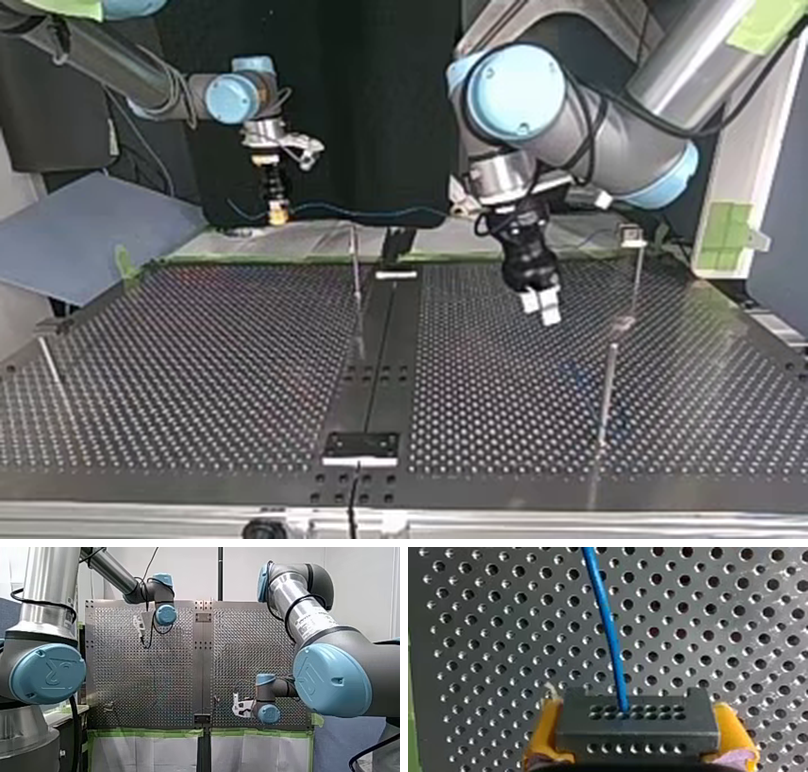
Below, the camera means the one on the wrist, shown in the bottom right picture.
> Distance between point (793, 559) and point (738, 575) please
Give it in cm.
4 centimetres.
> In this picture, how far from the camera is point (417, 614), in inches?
14 inches.
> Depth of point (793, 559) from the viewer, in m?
0.30 metres.
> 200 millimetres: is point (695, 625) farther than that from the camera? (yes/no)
Yes.
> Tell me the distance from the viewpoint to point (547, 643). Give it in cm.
35 centimetres.
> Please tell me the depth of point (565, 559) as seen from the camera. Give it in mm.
321 millimetres.
